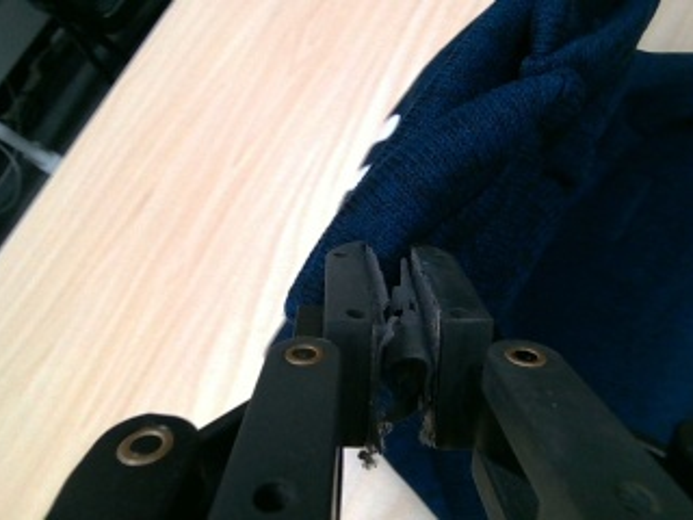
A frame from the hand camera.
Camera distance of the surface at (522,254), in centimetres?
About 16.1 cm
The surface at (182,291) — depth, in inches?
About 10.9 in
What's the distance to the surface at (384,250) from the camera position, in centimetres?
About 12.9 cm
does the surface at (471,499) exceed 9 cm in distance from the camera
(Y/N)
Y
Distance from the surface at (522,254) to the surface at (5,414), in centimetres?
About 31.9 cm
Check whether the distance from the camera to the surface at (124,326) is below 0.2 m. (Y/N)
N
